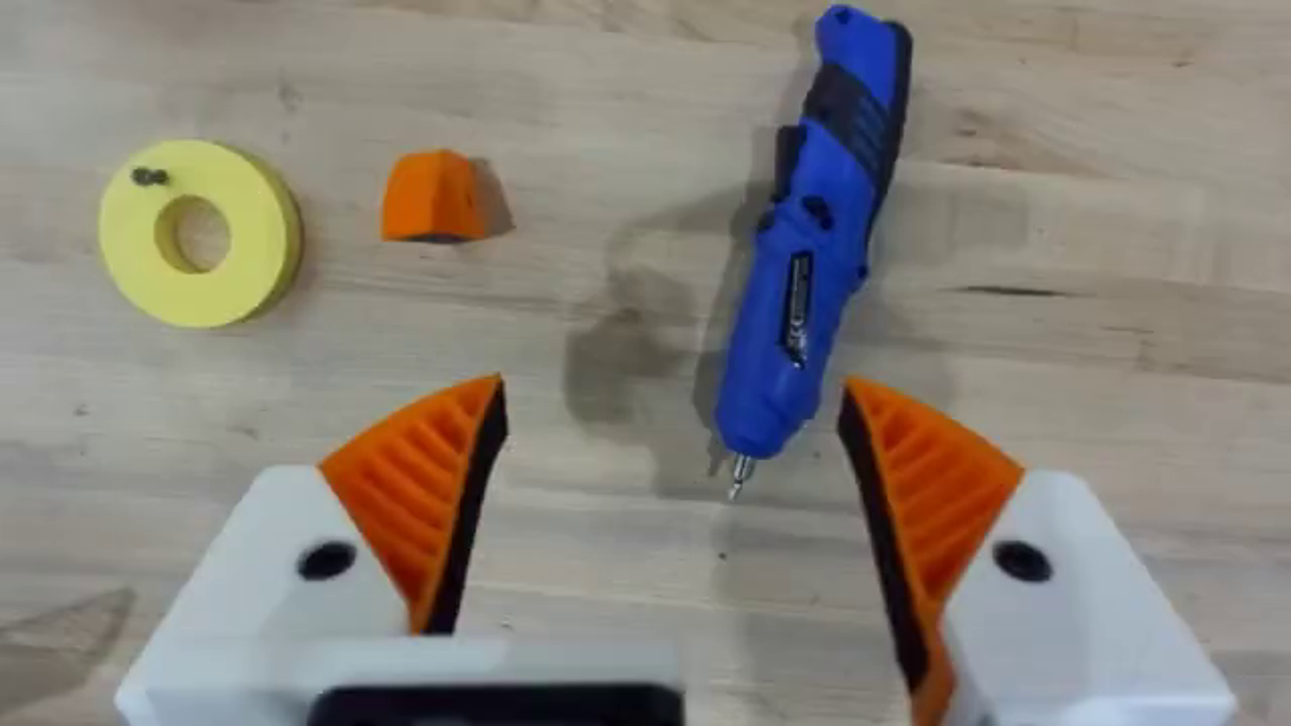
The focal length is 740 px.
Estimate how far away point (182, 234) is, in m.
0.362
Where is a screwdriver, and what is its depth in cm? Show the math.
Position in the image: (836, 152)
Opposite edges: (756, 244), (867, 272)
Size in the image = sqrt((867 - 756)^2 + (272 - 244)^2) = 114 px
Physical size ≈ 5.3 cm
Depth = focal length * physical size / size in the image = 740 * 5.3 / 114 = 34.4 cm
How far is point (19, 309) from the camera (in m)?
0.369
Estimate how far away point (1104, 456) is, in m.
0.375
